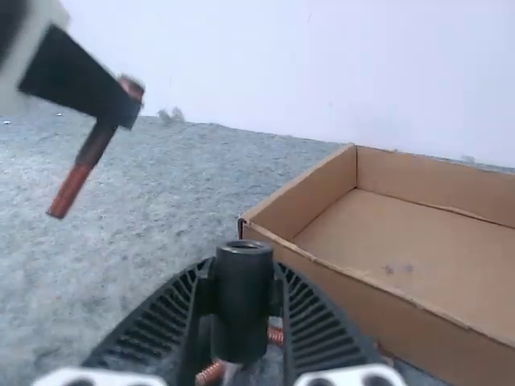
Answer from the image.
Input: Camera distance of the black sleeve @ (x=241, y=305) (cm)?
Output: About 11.6 centimeters
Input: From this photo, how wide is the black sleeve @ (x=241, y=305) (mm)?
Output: About 18 millimeters
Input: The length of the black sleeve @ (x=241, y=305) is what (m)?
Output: About 0.040 meters
